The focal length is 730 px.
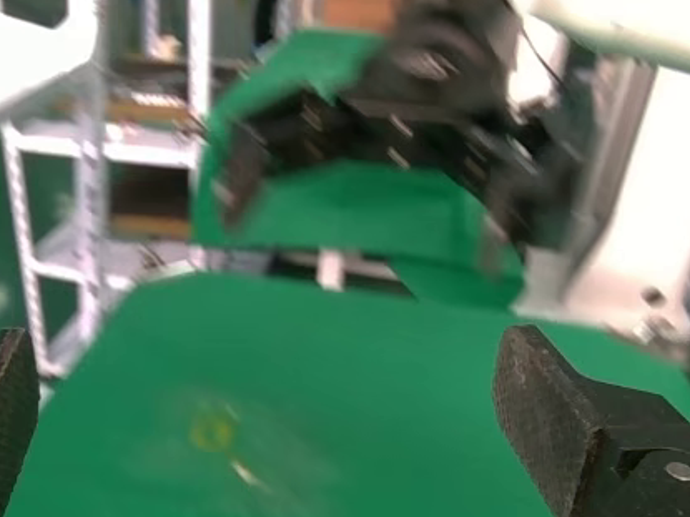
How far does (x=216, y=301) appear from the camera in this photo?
802 millimetres

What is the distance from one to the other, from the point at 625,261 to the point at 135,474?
1.587 m

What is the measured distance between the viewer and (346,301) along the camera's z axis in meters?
0.843

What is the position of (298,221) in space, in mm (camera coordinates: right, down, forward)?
(-100, -73, 1482)

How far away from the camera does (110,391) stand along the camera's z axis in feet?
2.085

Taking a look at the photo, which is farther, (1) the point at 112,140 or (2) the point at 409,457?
(1) the point at 112,140

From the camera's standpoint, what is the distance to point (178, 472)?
56.0 centimetres

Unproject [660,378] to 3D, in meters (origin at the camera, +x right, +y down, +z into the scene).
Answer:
(0.311, 0.122, 0.788)

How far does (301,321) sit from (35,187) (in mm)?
2357

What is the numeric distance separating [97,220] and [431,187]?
862mm

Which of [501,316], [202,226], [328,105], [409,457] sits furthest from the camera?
[202,226]

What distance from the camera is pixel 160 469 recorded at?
559 millimetres

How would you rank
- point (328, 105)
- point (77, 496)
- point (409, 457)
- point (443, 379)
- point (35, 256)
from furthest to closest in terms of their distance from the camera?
point (35, 256)
point (443, 379)
point (409, 457)
point (77, 496)
point (328, 105)

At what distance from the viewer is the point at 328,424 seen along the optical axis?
645 millimetres

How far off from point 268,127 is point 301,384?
425 millimetres

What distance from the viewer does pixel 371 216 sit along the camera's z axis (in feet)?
4.826

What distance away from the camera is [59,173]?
288.1cm

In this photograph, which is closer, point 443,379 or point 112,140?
point 443,379

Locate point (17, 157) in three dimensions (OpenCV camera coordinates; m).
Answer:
(-0.773, -0.244, 1.622)

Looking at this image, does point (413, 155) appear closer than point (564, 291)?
Yes

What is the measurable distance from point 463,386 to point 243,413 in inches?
8.69

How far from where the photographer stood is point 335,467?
23.50 inches

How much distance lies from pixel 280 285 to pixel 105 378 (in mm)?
267
